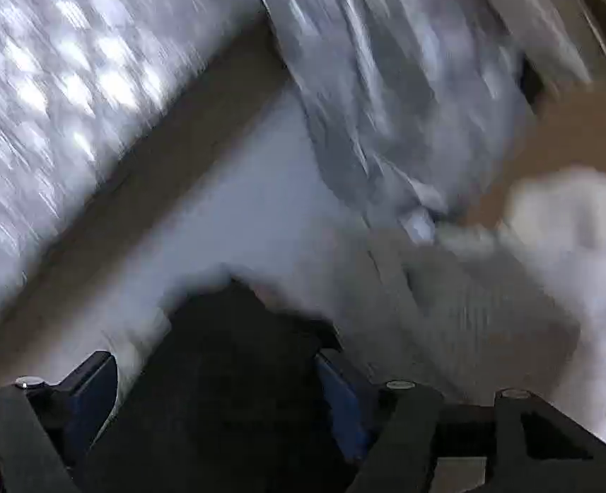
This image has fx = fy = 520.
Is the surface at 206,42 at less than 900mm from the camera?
Yes
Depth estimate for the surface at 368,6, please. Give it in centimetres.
Roughly 72.4cm from the viewpoint.
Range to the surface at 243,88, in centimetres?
Looks like 81.0cm.
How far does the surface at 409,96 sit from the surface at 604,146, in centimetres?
Straight line: 34.8cm.
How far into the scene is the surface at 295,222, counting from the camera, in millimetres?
The surface at 295,222 sits about 887mm away.
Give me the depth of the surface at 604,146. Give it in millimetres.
478mm.
